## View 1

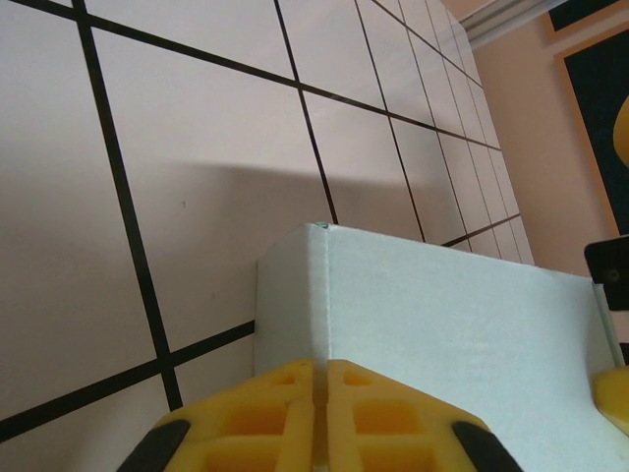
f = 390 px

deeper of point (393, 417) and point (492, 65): Point (492, 65)
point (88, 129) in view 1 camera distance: 10 cm
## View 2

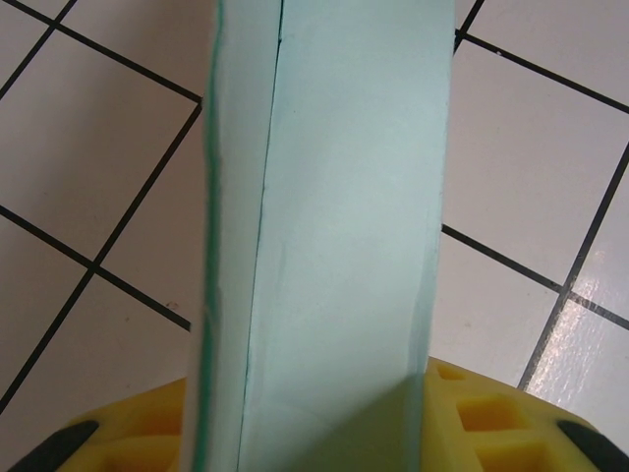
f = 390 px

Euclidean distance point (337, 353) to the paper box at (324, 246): 2 cm
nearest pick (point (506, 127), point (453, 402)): Point (453, 402)
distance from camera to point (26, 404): 18 cm
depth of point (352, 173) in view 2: 7 cm
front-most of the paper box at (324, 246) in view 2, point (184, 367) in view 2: The paper box at (324, 246) in view 2
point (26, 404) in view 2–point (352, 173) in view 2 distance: 20 cm
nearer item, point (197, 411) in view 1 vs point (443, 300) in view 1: Point (197, 411) in view 1
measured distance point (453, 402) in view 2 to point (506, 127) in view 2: 17 cm
